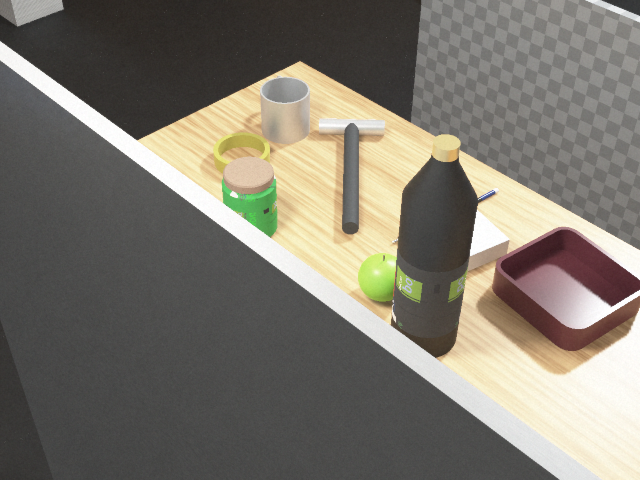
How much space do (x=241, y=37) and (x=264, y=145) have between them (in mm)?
2066

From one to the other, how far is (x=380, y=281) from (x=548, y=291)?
9.59 inches

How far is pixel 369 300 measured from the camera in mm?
1250

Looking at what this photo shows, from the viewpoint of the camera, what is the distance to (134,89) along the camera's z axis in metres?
3.164

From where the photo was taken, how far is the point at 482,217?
4.381 feet

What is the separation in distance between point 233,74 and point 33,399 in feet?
6.076

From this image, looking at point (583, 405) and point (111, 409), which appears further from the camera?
point (111, 409)

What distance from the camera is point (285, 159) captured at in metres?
1.489

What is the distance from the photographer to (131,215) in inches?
35.40

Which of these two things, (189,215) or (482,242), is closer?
(189,215)

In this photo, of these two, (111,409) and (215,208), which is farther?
(111,409)

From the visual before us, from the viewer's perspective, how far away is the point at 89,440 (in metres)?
1.460

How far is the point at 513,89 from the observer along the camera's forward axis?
6.058 feet

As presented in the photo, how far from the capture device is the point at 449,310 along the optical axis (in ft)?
3.677

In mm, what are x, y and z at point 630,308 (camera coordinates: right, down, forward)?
(413, 91, 1209)

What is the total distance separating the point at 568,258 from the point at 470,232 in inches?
12.63

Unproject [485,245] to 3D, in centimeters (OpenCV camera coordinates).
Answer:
(23.5, 0.8, 129.0)
